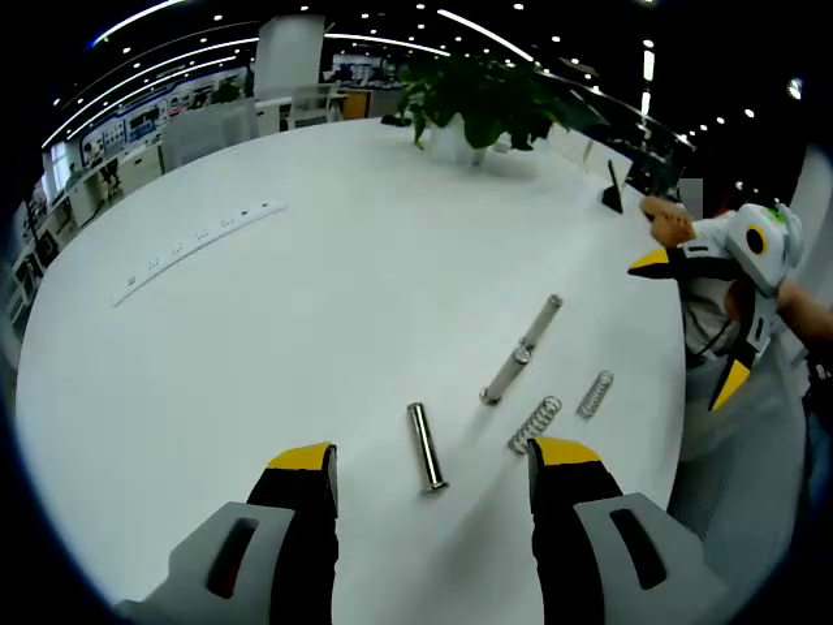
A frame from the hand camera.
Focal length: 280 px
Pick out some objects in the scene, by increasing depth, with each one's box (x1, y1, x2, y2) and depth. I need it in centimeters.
1. metal pin: [407, 402, 449, 491], 14.6 cm
2. metal pin: [479, 345, 531, 405], 18.4 cm
3. metal spring: [508, 396, 562, 454], 19.0 cm
4. metal spring: [578, 370, 614, 418], 21.0 cm
5. metal pin: [519, 294, 564, 352], 22.6 cm
6. green potted plant: [400, 56, 558, 164], 42.3 cm
7. gray mesh chair: [288, 85, 333, 129], 203.5 cm

